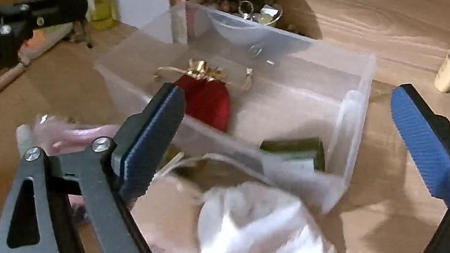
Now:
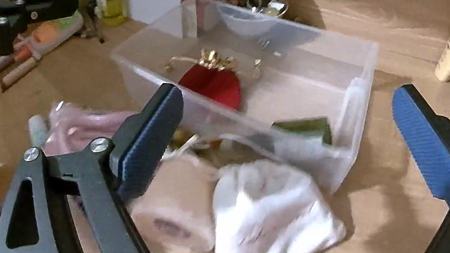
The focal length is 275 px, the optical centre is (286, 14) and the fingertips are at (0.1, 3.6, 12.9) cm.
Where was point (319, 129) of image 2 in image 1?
[310, 148]
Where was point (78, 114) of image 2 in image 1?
[62, 128]
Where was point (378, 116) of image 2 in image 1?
[375, 130]
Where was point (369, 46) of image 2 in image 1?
[367, 57]
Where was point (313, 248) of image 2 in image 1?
out of view
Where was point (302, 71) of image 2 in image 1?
[296, 81]
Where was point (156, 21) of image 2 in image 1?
[146, 26]
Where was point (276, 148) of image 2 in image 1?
[265, 168]
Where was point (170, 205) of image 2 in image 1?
[153, 230]
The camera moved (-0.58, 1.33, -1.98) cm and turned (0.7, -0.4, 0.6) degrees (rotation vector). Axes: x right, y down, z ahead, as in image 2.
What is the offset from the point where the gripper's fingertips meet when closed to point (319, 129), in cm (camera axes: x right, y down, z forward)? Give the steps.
Match in image 1: (310, 148)
Lens distortion: too large to triangulate
Depth by eye ~ 22.5 cm
Right of the camera ~ 2.9 cm
Down from the camera ~ 10.2 cm
Offset = (right, down, depth) - fingertips = (2.9, 10.2, 22.5) - (0.1, 3.6, 12.9) = (2.8, 6.6, 9.6) cm
Between the fingers? no
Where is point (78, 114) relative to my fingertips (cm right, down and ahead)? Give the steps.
Match in image 1: (62, 128)
Lens distortion: too large to triangulate
Depth by eye ~ 18.1 cm
Right of the camera ~ -18.6 cm
Down from the camera ~ 9.0 cm
Offset = (right, down, depth) - fingertips = (-18.6, 9.0, 18.1) - (0.1, 3.6, 12.9) = (-18.7, 5.4, 5.2) cm
Between the fingers? no
